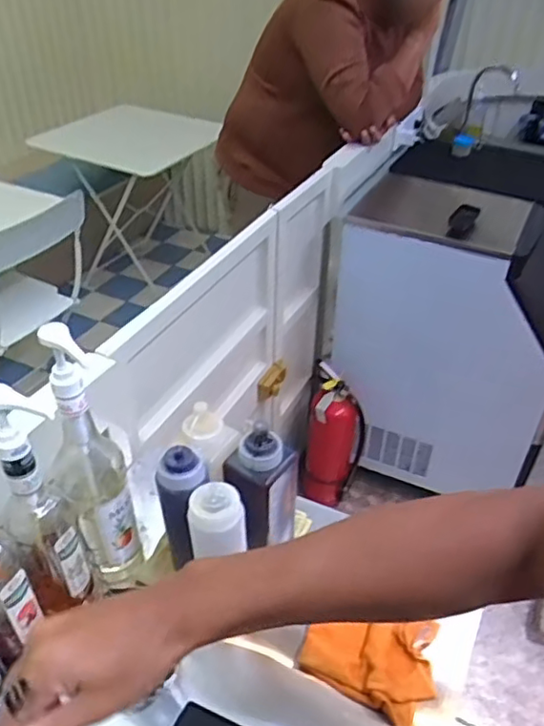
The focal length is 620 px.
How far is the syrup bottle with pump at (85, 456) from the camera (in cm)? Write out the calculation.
Endpoints: (39, 328), (125, 587)
Real size ≈ 33.7 cm
Apparent size = √((125 - 39)² + (587 - 328)²) = 273 px
Depth = focal length · real size / apparent size = 620 · 33.7 / 273 = 76.5 cm
